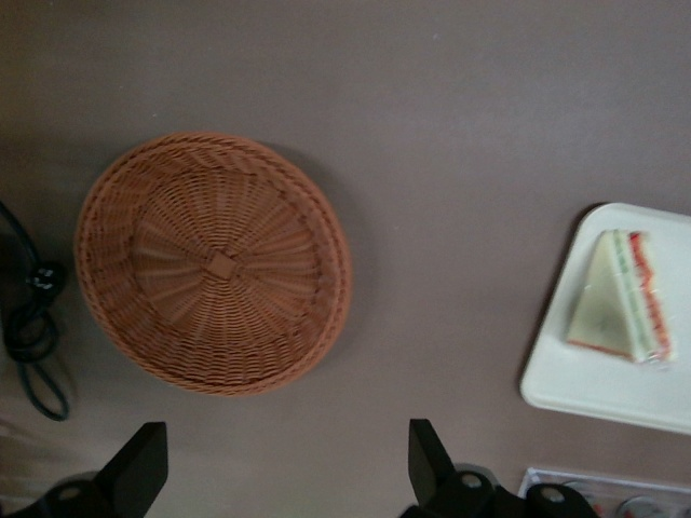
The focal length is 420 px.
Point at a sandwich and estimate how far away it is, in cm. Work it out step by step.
Location: (623, 296)
Opposite edges: (617, 356), (647, 254)
Apparent size = √((647 - 617)² + (356 - 254)²) = 106 px
Real size ≈ 12.9 cm
Depth = focal length × real size / apparent size = 420 × 12.9 / 106 = 51.1 cm
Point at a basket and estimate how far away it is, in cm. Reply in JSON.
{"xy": [212, 262], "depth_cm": 47.1}
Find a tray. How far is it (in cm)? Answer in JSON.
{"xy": [605, 394], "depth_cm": 52.5}
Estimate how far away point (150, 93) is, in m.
0.44
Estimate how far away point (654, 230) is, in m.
0.46
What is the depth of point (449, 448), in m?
0.56
